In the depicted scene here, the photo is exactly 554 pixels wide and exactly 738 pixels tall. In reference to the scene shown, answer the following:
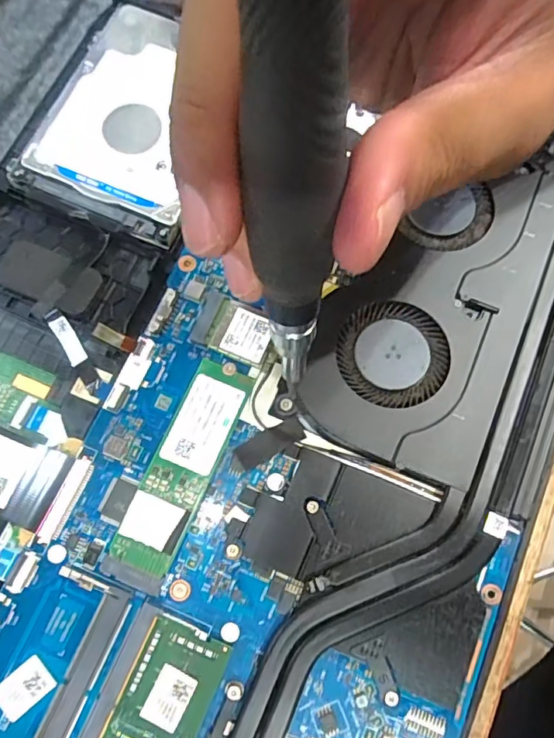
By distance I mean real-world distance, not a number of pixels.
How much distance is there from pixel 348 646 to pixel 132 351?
130mm

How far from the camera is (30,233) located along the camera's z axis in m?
0.221

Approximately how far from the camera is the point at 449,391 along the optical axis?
19.2 centimetres

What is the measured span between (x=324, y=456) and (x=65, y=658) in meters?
0.110

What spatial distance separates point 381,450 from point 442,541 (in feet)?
0.124

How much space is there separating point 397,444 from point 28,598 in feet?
0.450

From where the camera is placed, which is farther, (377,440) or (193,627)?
(377,440)

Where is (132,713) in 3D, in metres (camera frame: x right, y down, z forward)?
(-0.046, 0.109, 0.151)

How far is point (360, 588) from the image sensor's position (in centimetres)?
16.6

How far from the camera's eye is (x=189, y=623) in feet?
0.533

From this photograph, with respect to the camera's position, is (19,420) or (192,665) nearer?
(192,665)

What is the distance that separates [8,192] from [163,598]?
174mm

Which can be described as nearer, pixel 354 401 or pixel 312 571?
pixel 312 571

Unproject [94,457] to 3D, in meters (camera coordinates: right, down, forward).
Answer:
(-0.065, 0.033, 0.184)

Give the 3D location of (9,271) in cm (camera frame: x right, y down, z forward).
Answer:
(-10.5, -3.7, 21.3)

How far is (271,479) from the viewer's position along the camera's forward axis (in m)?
0.179

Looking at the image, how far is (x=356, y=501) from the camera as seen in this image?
0.588 ft

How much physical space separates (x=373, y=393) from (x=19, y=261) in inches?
5.84

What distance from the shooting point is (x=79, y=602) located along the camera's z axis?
165 millimetres

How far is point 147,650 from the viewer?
15.9 cm

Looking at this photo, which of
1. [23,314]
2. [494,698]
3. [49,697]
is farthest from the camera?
[23,314]

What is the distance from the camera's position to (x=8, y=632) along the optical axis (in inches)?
6.37

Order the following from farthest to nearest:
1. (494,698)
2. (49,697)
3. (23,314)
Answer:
1. (23,314)
2. (494,698)
3. (49,697)
